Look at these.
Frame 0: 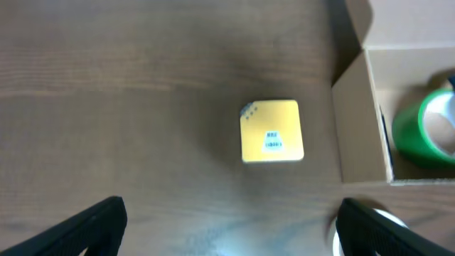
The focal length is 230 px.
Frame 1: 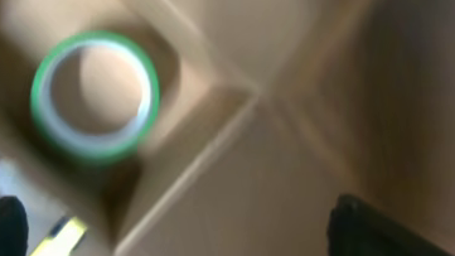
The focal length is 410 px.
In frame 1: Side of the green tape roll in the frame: left.
